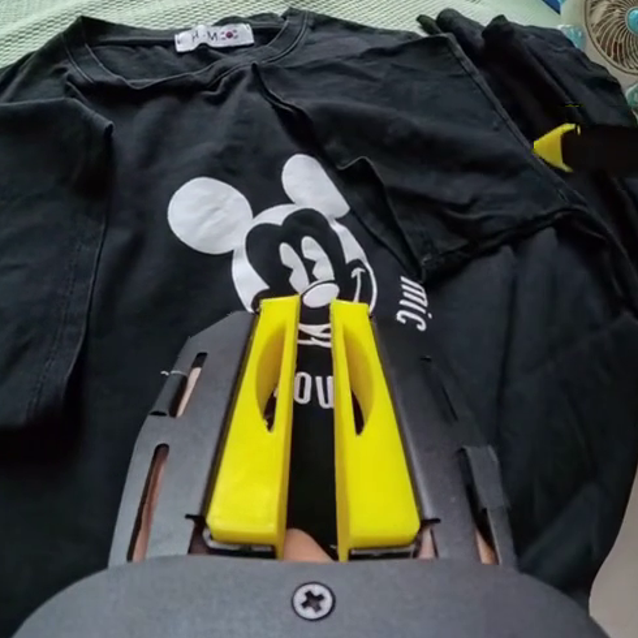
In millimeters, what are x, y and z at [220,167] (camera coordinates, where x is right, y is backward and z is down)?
(-60, -208, -93)

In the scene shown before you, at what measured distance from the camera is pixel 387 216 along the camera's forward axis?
0.752ft

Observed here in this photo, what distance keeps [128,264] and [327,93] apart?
19.7cm

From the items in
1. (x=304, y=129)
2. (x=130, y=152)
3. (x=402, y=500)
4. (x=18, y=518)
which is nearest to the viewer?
(x=402, y=500)

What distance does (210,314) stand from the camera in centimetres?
18.1

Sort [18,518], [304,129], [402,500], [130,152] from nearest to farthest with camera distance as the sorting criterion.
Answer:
[402,500], [18,518], [130,152], [304,129]

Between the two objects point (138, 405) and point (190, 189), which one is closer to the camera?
point (138, 405)

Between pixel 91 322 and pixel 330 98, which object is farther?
pixel 330 98

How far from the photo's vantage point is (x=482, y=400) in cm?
19.1

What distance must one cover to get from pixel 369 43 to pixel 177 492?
0.38 meters

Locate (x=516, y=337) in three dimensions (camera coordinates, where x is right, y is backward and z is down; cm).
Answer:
(12.6, -21.4, 1.2)

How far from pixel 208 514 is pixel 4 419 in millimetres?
136

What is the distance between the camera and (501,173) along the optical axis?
257mm

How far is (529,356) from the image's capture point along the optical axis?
0.698 ft

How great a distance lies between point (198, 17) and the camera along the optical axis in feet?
0.84

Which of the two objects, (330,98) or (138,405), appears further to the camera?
(330,98)

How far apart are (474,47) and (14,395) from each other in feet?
1.57

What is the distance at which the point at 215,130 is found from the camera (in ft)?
0.71

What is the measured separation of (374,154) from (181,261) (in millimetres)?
149

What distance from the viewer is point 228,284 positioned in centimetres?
18.9

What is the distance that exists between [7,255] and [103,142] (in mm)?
84

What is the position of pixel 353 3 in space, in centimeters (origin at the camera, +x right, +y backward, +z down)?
(3.9, -32.9, -36.5)

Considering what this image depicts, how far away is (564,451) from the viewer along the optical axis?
20.5 centimetres
